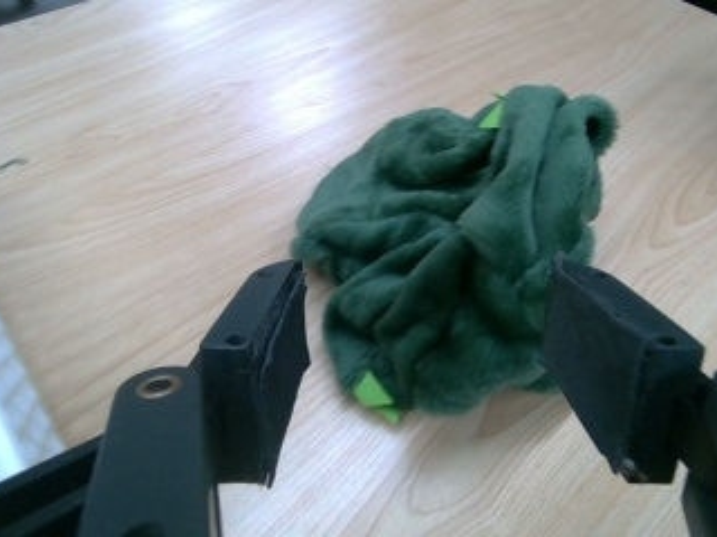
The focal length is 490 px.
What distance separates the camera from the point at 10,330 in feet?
0.77

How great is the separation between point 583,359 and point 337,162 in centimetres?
23.9

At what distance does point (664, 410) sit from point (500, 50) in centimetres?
37.6

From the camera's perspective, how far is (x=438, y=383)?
19.1 centimetres

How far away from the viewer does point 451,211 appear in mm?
206

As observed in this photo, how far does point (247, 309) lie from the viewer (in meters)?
0.08

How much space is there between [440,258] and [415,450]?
0.273 feet

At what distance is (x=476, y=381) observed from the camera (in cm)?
18.4

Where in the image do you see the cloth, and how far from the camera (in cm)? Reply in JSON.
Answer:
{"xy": [467, 253], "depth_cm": 17.5}

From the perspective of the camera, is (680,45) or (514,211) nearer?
(514,211)

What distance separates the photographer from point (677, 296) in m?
0.25

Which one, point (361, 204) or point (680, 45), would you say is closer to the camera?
point (361, 204)

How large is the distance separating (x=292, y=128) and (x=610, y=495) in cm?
26.9

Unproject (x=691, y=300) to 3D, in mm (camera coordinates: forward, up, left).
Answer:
(246, -17, -173)

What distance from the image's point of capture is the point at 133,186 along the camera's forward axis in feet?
0.95

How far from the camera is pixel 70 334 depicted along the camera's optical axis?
0.23 metres

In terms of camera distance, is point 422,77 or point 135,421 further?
point 422,77

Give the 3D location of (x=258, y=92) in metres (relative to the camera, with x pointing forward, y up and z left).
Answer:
(0.346, 0.124, 0.070)
